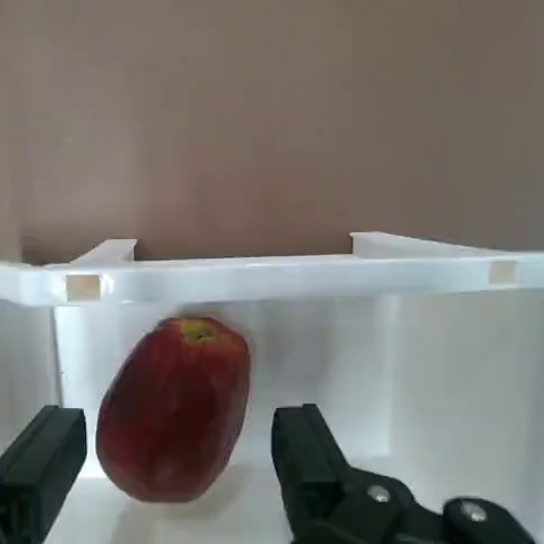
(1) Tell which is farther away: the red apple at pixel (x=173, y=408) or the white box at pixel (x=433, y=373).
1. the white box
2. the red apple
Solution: 1
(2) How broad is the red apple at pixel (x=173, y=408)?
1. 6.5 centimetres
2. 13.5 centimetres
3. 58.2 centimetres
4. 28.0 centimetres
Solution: 1
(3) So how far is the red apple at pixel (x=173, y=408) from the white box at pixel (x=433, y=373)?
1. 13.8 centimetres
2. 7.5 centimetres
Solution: 1
